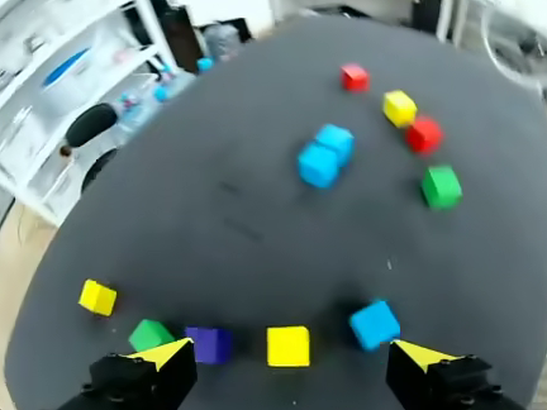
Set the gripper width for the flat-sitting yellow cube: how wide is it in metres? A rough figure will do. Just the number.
0.03
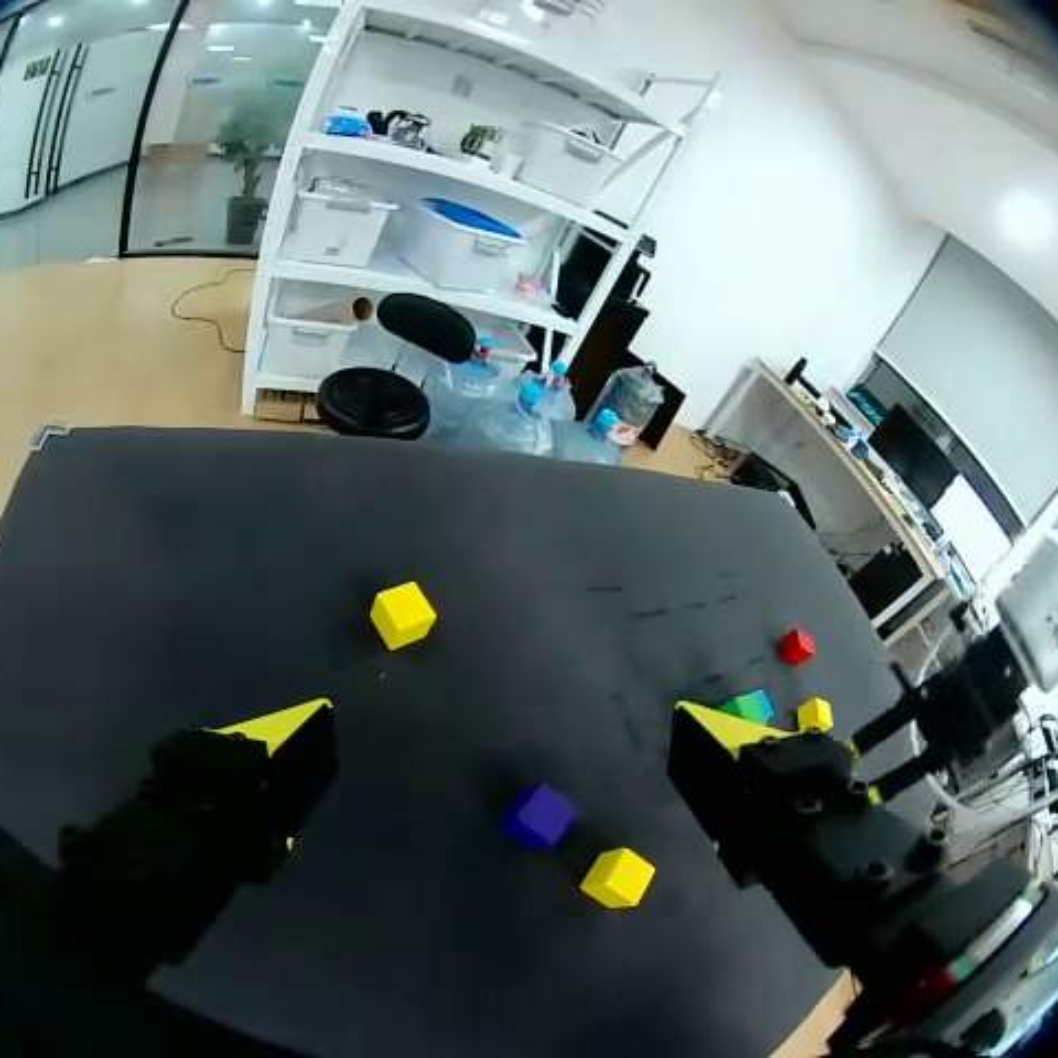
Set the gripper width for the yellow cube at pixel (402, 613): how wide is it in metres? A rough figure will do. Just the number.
0.04
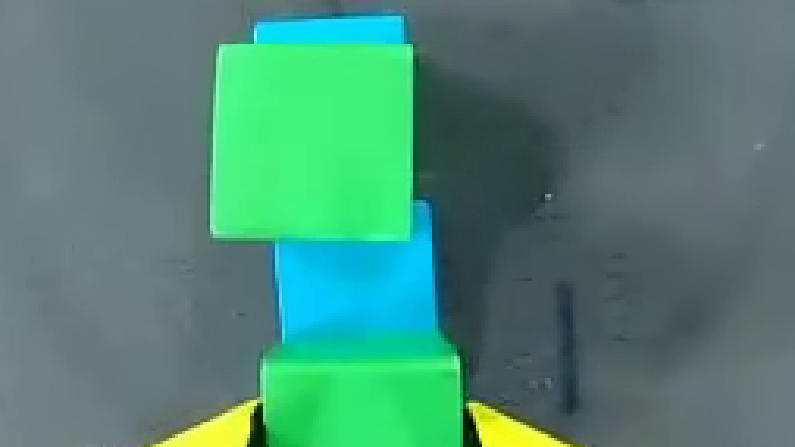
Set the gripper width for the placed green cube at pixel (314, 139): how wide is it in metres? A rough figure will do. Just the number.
0.03
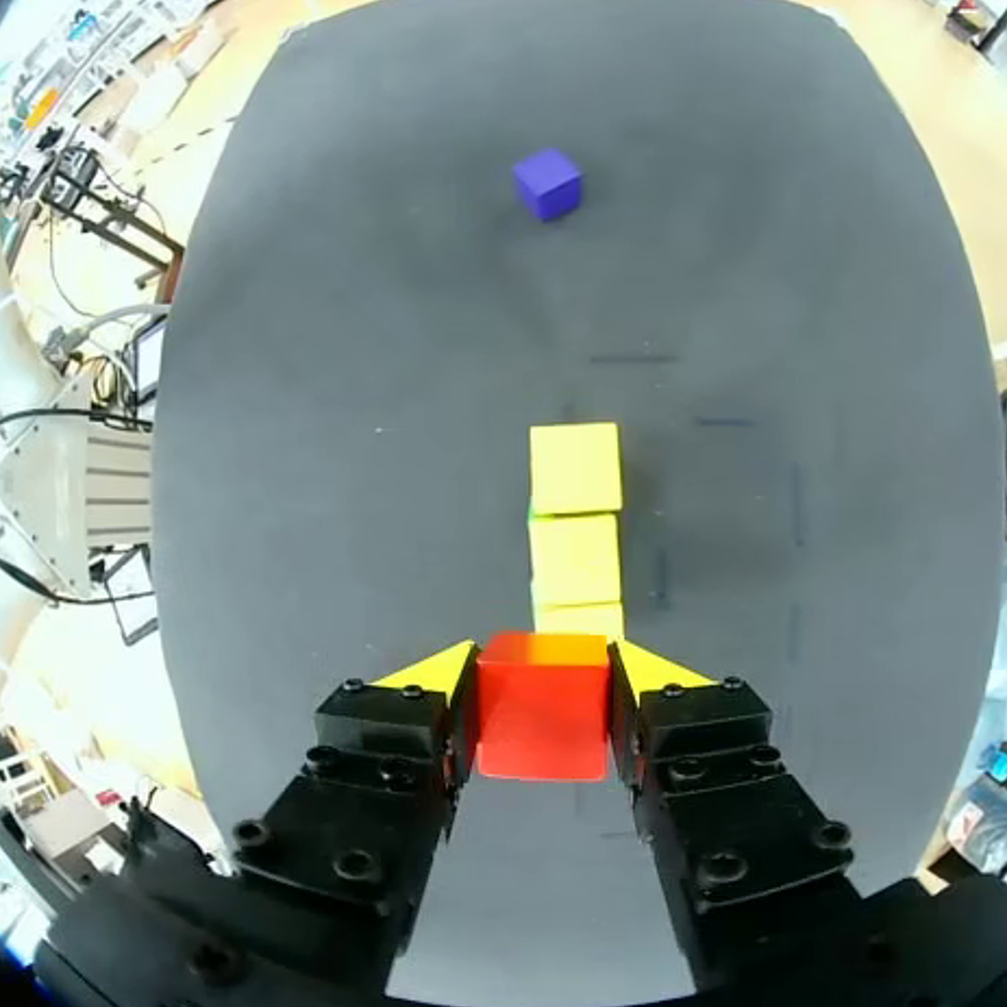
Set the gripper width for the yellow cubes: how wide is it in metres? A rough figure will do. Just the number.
0.03
